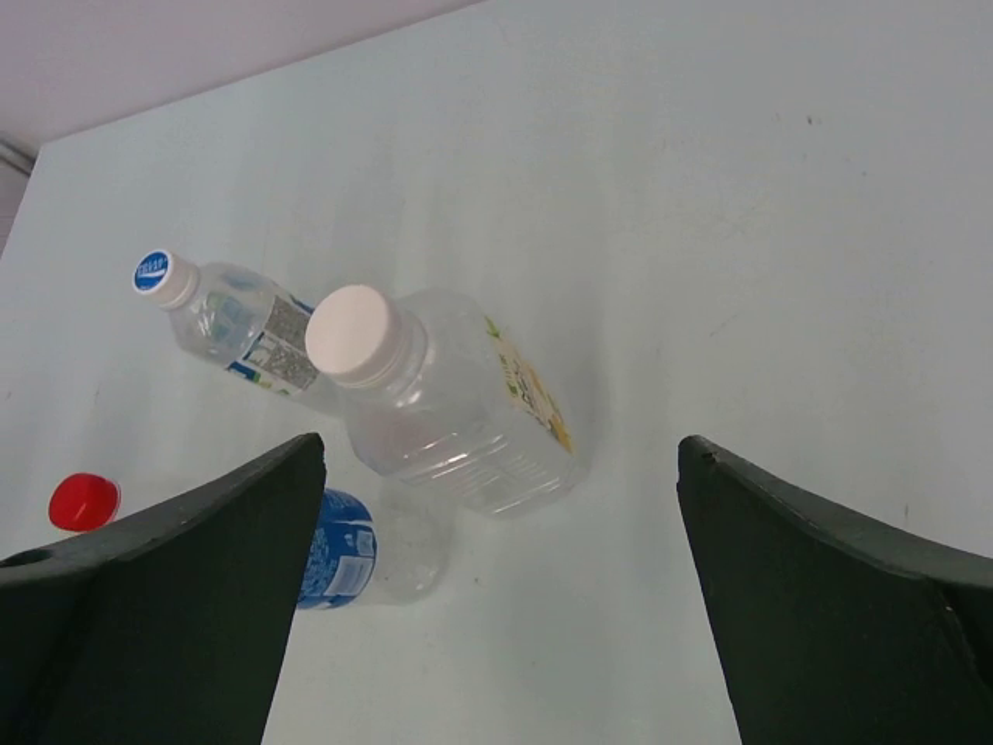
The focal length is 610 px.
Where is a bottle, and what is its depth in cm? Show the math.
Pixel: (233, 317)
Edge pixels: (223, 367), (265, 279)
Size in pixels = sqrt((265 - 223)^2 + (367 - 279)^2) = 98 px
True size: about 6.1 cm
Depth = focal length * true size / size in pixels = 610 * 6.1 / 98 = 38.0 cm
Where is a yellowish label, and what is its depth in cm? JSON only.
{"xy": [515, 373], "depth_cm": 30.5}
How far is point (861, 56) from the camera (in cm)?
44.2
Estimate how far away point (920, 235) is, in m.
0.389
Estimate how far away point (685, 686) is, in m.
0.355
